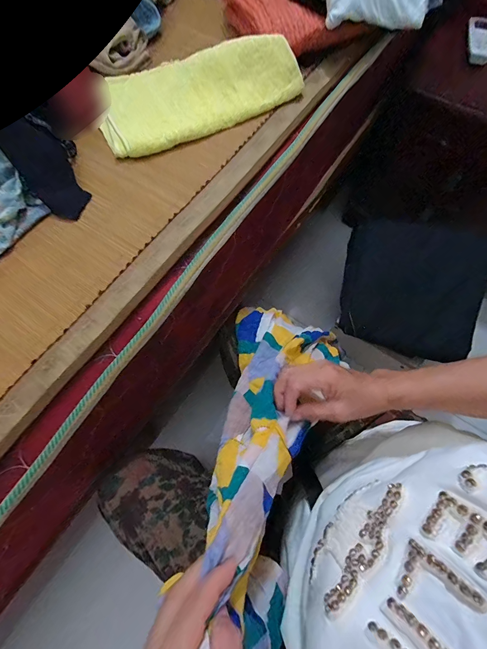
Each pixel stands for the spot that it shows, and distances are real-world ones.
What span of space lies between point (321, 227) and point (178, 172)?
0.654 metres

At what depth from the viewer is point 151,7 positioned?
59.5 cm

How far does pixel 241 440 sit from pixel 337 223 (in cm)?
92.8

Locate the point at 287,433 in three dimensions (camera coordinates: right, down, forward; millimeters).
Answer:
(52, 130, 355)

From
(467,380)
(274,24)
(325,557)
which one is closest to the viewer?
(325,557)

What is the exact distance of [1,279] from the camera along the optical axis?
0.419 metres

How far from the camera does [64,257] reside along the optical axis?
42.5 cm

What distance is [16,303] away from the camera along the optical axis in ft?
1.316

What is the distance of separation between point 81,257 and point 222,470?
34.2cm

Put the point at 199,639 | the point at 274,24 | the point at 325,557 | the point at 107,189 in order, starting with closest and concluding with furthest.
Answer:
1. the point at 199,639
2. the point at 325,557
3. the point at 107,189
4. the point at 274,24

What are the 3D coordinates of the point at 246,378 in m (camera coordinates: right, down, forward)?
(0.005, 0.083, 0.465)

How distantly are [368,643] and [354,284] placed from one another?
0.640 metres

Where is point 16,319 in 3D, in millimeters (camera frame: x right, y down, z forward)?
(-297, -6, 391)

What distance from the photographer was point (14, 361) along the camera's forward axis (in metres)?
0.369

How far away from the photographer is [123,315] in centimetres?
39.0

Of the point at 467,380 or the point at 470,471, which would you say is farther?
the point at 467,380

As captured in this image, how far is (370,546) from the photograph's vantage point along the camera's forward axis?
0.800ft

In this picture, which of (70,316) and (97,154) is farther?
(97,154)

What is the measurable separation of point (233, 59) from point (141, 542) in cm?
76.6

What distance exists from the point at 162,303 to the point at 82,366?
0.126 metres

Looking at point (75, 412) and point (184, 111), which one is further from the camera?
point (184, 111)

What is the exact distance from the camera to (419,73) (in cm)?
71.3

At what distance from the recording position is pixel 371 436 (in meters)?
0.444
